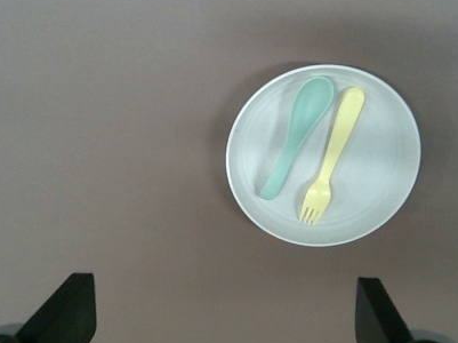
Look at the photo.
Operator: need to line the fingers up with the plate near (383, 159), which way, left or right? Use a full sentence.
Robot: To line up with the plate near (383, 159), the gripper must shift right.
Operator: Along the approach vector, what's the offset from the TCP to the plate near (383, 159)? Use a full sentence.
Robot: Projected onto the approach axis, the distance from the fingertips to the plate near (383, 159) comes to 31.5 cm.
